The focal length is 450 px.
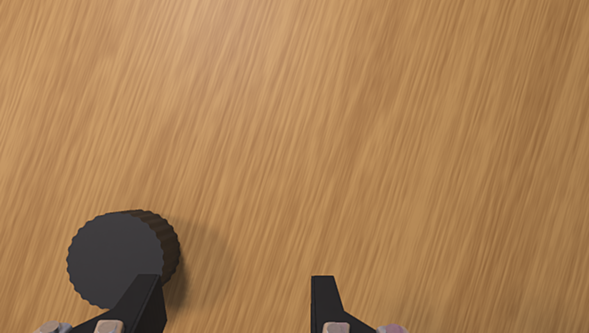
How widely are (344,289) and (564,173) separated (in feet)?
0.44

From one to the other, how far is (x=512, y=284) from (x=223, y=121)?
0.584 feet

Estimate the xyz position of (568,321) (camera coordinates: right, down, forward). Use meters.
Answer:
(0.146, 0.083, 0.239)

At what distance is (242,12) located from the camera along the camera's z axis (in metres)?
0.25

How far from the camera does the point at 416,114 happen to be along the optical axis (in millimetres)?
245

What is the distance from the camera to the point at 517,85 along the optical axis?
0.806 feet

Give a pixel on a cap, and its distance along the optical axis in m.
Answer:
[120, 254], 0.209 m

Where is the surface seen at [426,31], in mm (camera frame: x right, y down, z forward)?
(73, -74, 247)

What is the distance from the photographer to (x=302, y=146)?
243 mm

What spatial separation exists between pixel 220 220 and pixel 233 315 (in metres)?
0.05

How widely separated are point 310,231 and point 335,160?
0.04 meters

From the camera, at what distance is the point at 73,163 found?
242mm

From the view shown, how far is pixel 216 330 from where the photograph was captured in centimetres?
23.8

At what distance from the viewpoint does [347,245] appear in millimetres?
241

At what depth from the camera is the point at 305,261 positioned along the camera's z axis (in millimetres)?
240
